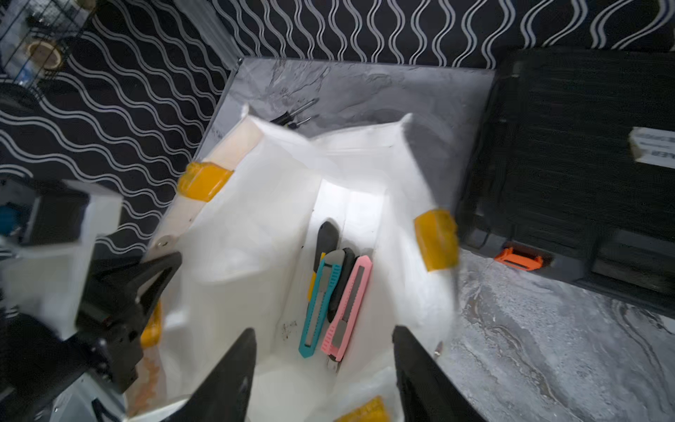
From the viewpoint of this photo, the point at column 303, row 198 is 40.2 centimeters away.
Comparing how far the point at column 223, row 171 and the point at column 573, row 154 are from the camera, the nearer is the point at column 223, row 171.
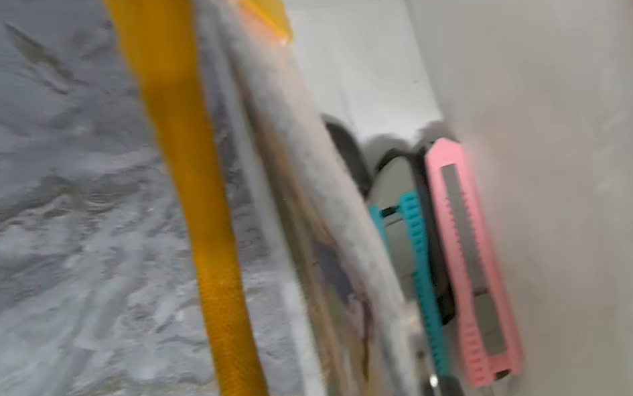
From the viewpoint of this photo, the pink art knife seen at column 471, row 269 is 25.7 centimeters away.
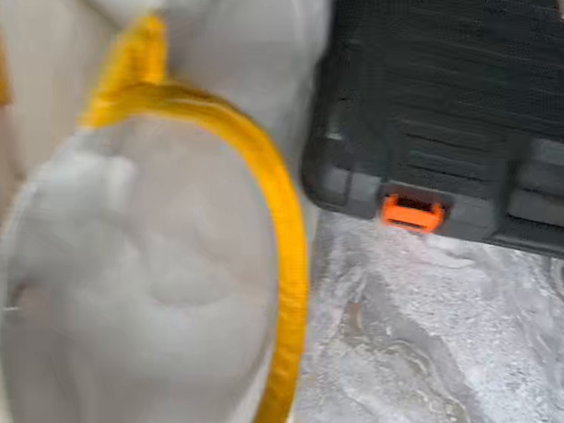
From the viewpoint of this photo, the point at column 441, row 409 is 33.9 centimeters away.
